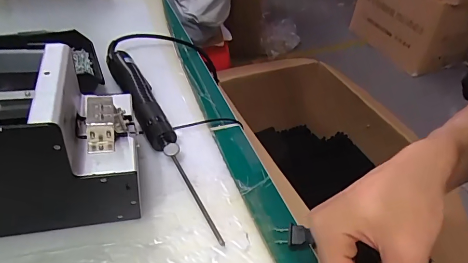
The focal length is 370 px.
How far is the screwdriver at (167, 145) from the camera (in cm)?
47.0
